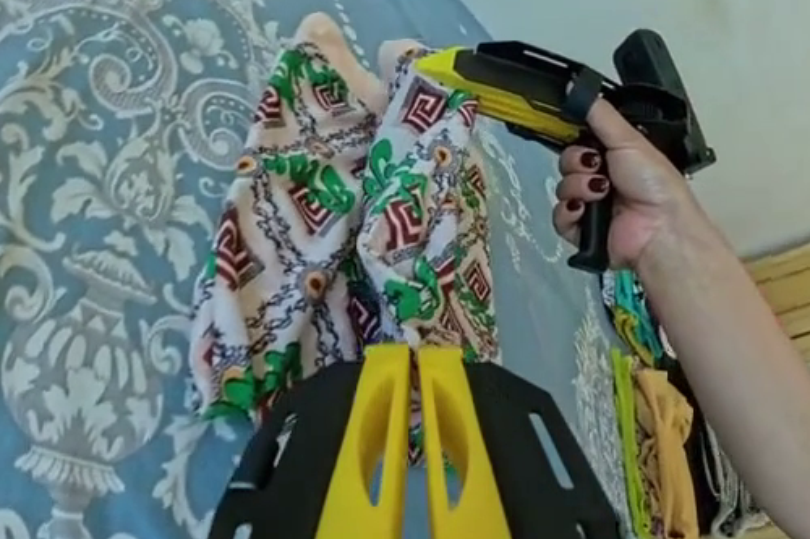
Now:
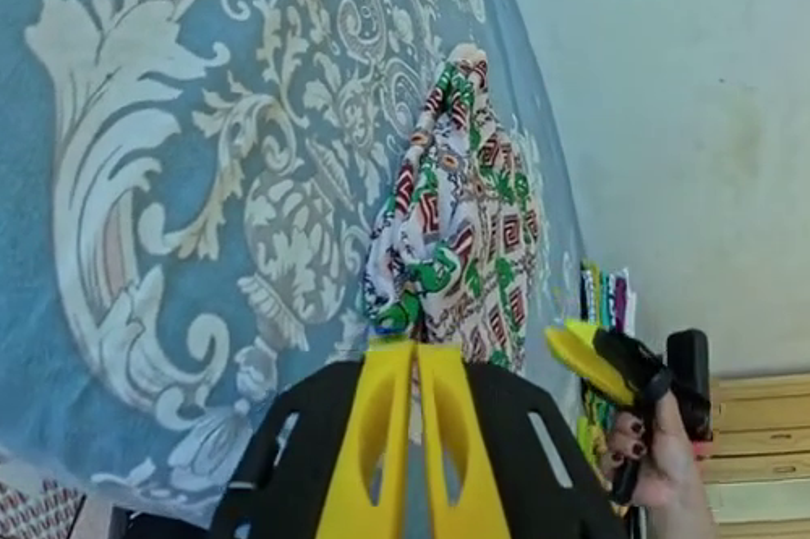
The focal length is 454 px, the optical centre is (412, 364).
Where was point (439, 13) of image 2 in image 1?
out of view
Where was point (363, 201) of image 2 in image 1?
[171, 281]
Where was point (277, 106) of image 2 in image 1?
[13, 248]
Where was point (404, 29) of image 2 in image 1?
[207, 41]
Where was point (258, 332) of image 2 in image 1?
[53, 503]
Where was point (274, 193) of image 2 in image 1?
[33, 347]
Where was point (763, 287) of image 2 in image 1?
[779, 148]
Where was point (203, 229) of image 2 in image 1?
out of view
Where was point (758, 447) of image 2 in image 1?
out of view
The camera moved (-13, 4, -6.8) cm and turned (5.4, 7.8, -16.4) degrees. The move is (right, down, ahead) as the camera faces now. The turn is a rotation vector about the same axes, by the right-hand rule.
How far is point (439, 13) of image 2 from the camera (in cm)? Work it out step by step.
Match in image 1: out of view, so can't triangulate
Estimated depth ≈ 48.1 cm
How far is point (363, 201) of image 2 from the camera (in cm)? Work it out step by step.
Match in image 1: (171, 281)
Lens distortion: too large to triangulate
Estimated depth ≈ 30.3 cm
